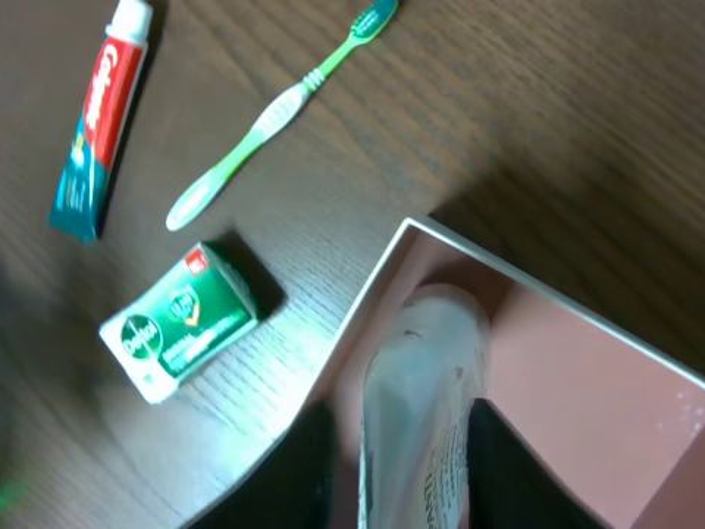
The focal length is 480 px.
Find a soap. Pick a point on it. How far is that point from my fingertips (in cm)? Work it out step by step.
Where the fingertips would meet: pixel (398, 437), depth ≈ 9.5 cm
Soap: pixel (193, 313), depth ≈ 26.2 cm
Forward = object depth - fingertip depth = 26.2 - 9.5 = 16.7 cm
Right of the fingertips ≈ -11.4 cm
Down from the fingertips ≈ -0.7 cm
Straight-line distance = √(forward² + right² + down²) = √(16.7² + (-11.4)² + (-0.7)²) = 20.2 cm
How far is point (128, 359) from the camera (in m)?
0.272
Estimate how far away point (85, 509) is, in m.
0.321
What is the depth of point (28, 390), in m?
0.317
